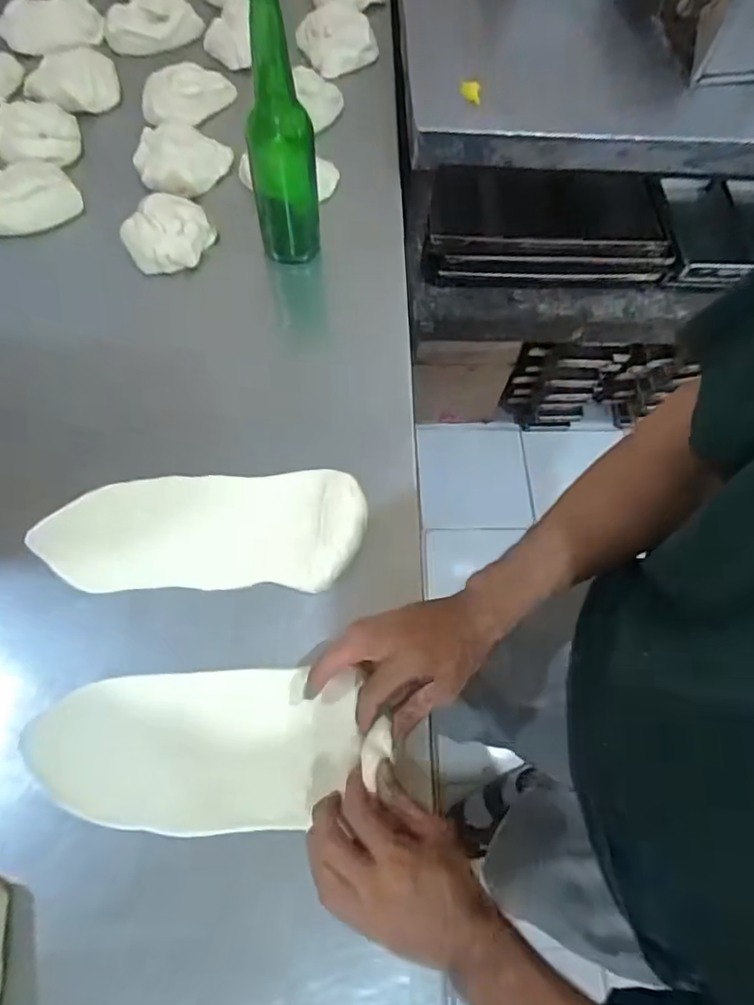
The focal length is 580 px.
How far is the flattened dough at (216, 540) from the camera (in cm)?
58.2
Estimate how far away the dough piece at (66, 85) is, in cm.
79.8
